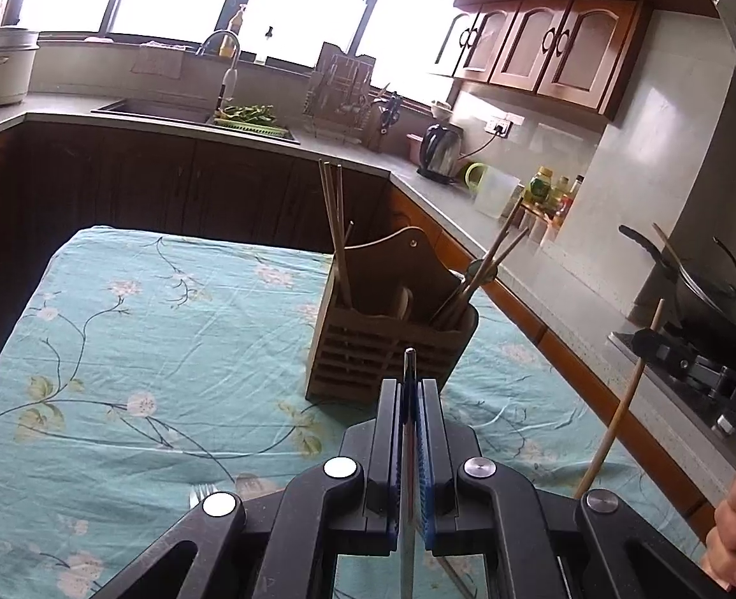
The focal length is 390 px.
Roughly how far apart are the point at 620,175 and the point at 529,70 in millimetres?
591

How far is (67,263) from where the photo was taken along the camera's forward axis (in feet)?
1.478

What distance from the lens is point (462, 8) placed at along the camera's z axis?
1632 millimetres

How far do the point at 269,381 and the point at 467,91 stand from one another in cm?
204.7

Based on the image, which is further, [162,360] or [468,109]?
[468,109]

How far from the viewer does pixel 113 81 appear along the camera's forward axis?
4.421 ft

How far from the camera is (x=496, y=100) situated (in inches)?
69.17

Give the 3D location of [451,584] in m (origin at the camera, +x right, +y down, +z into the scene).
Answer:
(0.064, 0.241, 0.268)

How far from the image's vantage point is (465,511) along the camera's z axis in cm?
7.1

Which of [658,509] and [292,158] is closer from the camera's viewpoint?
[658,509]

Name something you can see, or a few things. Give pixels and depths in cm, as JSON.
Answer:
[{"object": "wooden utensil holder", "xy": [390, 329], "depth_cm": 38.3}]

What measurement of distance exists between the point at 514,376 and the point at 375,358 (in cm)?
29.3

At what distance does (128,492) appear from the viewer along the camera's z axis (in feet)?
0.821

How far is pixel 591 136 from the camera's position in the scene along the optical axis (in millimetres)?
1277

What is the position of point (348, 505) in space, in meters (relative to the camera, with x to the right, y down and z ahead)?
(-0.005, 0.042, 0.074)

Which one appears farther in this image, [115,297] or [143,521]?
[115,297]

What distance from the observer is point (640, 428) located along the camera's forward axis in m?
0.497

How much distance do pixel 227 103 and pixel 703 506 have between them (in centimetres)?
192.7
